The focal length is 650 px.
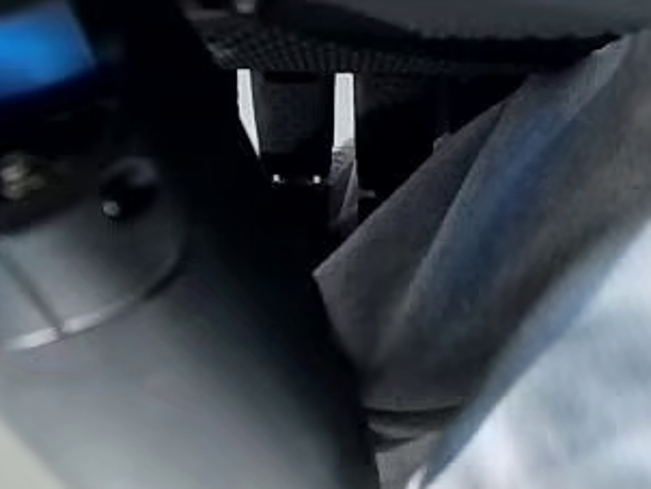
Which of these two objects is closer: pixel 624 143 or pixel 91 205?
pixel 91 205

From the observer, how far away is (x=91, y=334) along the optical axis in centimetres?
7.0

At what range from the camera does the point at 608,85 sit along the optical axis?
0.303 feet

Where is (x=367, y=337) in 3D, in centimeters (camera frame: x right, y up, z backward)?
(0.7, -1.6, -10.9)

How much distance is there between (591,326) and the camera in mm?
86

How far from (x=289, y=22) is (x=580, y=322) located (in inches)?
2.11

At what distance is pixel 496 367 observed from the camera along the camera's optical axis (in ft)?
0.308

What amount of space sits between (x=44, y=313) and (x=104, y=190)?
1.5 centimetres

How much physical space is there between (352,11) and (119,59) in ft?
0.076

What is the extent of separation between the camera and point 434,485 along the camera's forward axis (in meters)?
0.098

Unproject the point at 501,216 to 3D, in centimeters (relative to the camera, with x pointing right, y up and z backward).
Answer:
(2.7, 0.4, -10.0)

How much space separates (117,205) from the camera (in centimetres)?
6.5

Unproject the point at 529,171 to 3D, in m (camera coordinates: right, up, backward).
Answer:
(0.031, 0.011, -0.098)

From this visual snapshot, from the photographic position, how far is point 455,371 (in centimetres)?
10.1

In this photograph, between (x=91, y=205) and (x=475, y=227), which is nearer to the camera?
(x=91, y=205)

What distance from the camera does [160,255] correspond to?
2.68 inches

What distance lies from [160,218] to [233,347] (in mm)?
19

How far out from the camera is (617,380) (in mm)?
85

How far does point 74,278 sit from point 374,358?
0.182ft
